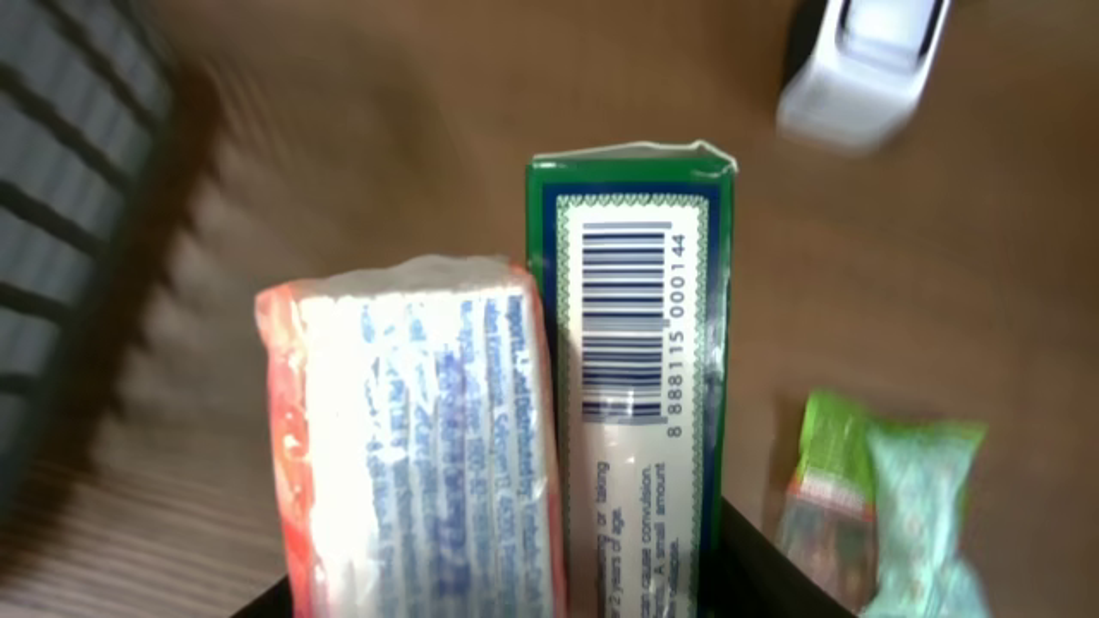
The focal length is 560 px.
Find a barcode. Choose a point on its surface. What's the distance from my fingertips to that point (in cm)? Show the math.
Where the fingertips would meet: at (545, 507), depth ≈ 9.5 cm
Barcode: at (624, 246), depth ≈ 6.6 cm
Ahead = object depth − fingertip depth = 6.6 − 9.5 = -2.9 cm
Right of the fingertips ≈ 1.0 cm
Down from the fingertips ≈ -4.1 cm
Straight-line distance = √(ahead² + right² + down²) = √((-2.9)² + 1.0² + (-4.1)²) = 5.1 cm
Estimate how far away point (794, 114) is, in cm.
41.5
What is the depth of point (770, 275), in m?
0.402
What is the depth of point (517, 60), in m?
0.395
